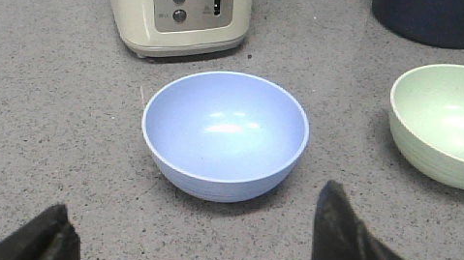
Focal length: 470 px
[request] The blue bowl at x=227, y=133 stays where it is. Does the green bowl at x=450, y=109 need to be moved left or right to reach it?
[reply] left
[request] Does the blue bowl at x=227, y=133 come in wider than 30 cm? Return a boolean.
[reply] False
